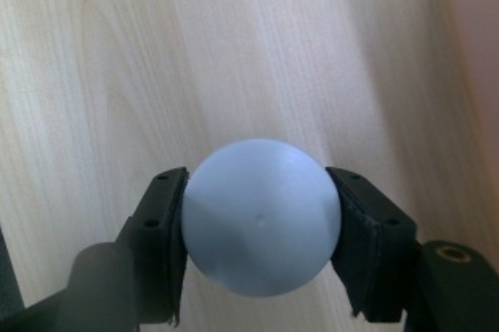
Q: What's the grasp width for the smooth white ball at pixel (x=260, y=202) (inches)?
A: Around 1.5 in.
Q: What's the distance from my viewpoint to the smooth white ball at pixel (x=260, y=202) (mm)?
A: Around 83 mm.
